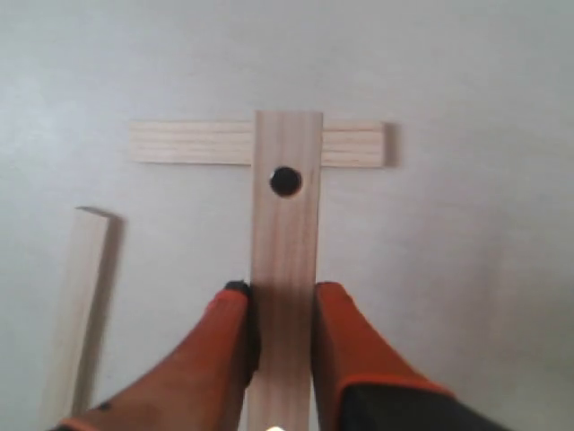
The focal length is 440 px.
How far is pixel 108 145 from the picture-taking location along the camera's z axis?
0.654 feet

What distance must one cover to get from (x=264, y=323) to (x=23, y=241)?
17.0 centimetres

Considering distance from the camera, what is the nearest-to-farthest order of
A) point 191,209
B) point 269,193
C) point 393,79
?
point 269,193 < point 393,79 < point 191,209

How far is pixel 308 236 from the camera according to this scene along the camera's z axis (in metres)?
0.100

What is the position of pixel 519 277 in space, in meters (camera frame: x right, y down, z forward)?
(0.087, 0.030, 0.167)

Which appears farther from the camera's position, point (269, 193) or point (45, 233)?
point (45, 233)

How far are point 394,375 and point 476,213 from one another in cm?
11.8

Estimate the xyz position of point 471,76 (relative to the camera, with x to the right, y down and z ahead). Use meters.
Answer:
(0.069, -0.045, 0.166)

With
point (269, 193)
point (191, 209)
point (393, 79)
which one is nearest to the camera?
point (269, 193)

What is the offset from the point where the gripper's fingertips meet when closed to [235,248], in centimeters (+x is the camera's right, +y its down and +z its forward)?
(-2.1, -1.0, 7.0)

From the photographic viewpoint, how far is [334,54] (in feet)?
0.576

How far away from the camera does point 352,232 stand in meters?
0.179

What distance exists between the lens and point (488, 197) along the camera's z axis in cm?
16.7

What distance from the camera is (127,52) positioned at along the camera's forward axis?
194 millimetres

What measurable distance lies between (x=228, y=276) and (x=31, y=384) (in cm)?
11.7

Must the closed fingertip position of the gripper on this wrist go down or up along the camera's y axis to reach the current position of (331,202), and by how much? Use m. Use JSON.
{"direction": "up", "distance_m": 0.030}

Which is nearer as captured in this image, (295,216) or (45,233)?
(295,216)

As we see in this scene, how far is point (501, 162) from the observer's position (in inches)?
6.51

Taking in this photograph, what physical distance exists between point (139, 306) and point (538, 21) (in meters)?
0.198

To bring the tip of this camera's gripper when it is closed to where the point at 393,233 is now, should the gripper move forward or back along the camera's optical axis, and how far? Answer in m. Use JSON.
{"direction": "forward", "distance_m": 0.056}

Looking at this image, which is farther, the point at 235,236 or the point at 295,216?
the point at 235,236

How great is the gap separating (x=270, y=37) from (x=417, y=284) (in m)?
0.115

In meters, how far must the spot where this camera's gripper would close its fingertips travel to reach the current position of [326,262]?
0.064

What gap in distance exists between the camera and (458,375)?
0.174 meters

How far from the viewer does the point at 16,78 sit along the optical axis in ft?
0.679

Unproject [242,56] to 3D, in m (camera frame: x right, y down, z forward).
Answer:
(-0.018, -0.059, 0.184)

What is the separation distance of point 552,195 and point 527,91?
39 millimetres
